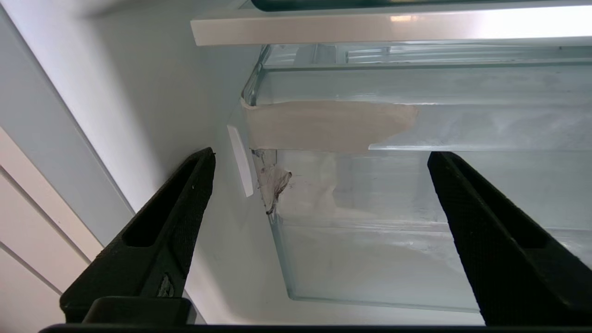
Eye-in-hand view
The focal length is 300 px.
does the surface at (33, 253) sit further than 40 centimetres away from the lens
No.

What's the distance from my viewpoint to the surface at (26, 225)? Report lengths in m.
0.188 metres, roughly.

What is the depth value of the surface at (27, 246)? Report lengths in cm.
About 20.4 centimetres from the camera.

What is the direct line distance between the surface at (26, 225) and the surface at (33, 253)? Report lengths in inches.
About 1.4 inches, straight-line.

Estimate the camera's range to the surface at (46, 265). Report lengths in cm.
That's 21.7 centimetres.

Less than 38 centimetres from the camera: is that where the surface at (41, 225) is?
Yes.

